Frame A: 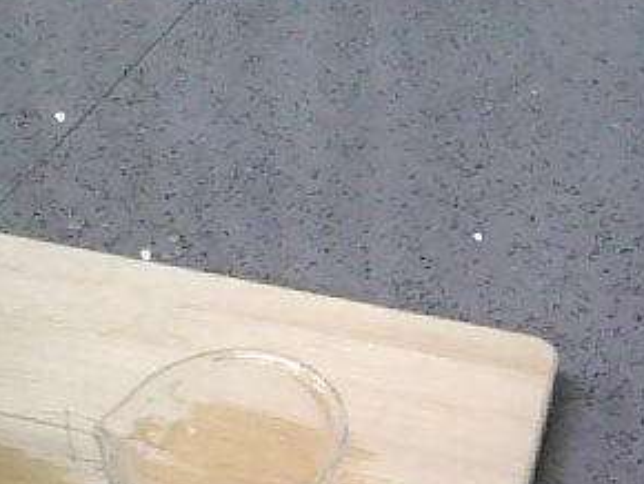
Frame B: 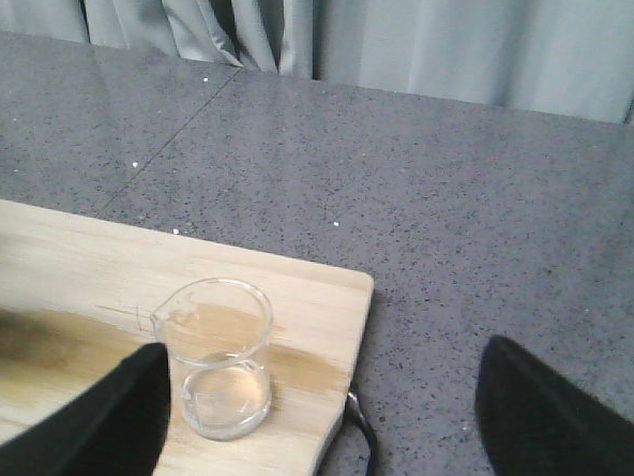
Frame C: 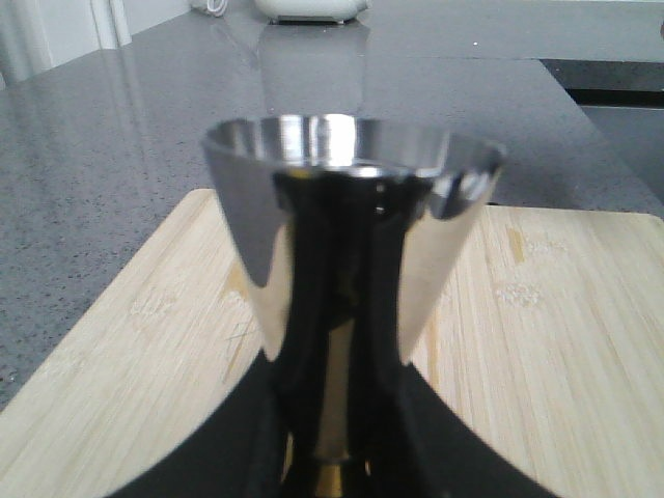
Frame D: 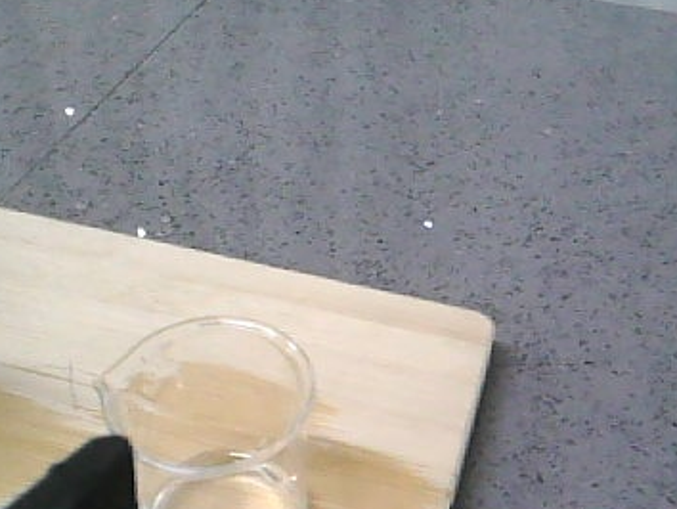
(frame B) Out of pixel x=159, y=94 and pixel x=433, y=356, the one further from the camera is pixel x=159, y=94.
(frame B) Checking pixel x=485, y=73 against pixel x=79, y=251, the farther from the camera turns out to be pixel x=485, y=73.
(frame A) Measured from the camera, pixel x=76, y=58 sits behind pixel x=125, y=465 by 27 cm.
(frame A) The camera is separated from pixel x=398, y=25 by 53 cm.
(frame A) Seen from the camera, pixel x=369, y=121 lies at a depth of 46 cm.
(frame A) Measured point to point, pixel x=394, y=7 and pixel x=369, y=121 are 10 cm apart.
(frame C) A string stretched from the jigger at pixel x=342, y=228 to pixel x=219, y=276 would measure 19 cm.
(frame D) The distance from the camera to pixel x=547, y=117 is 47 cm.
